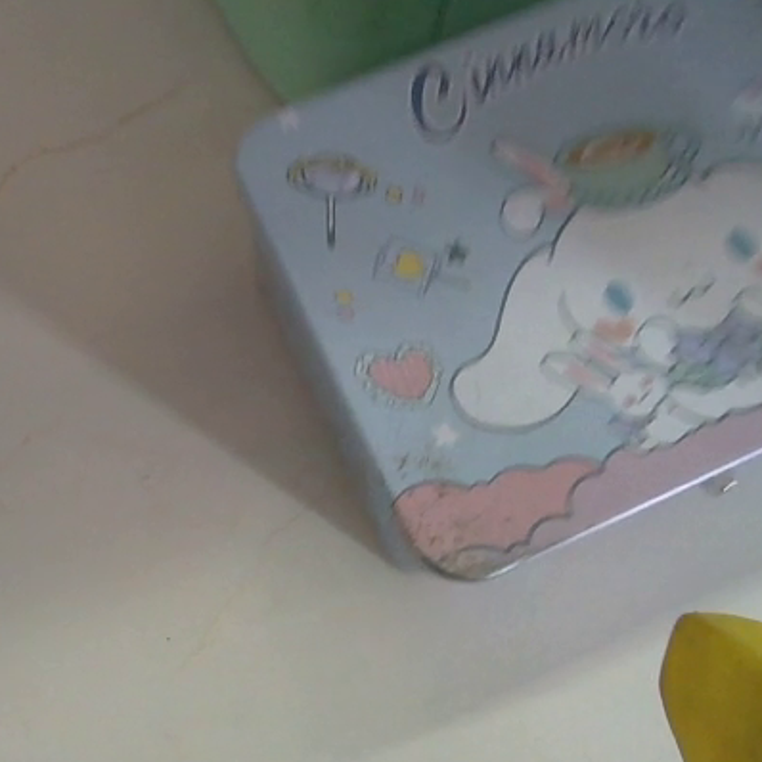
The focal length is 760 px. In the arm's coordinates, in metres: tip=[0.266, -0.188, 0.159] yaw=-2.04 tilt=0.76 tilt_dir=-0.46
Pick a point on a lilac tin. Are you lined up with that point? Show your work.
Lilac tin: at (577, 282)
Going straight down, the gripper lands at: (288, 634)
Offset right in the image ≈ 0.072 m
Offset up in the image ≈ 0.081 m
Image right, in the arm's axes = (cos(yaw), sin(yaw)) = (cos(-2.04), sin(-2.04)) = (-0.452, -0.892)
Image up, in the arm's axes = (-sin(yaw), cos(yaw)) = (0.892, -0.452)
Move = offset right × image right + offset up × image up = 0.072 × (-0.452, -0.892) + 0.081 × (0.892, -0.452) = (0.040, -0.101) m
Goal = tip + move = (0.266, -0.188) + (0.040, -0.101) = (0.306, -0.289) m
Distance to move = √(0.040² + (-0.101)²) = 0.109 m
Lined up (within 0.02 m)? 0.109 ≥ 0.02, so no
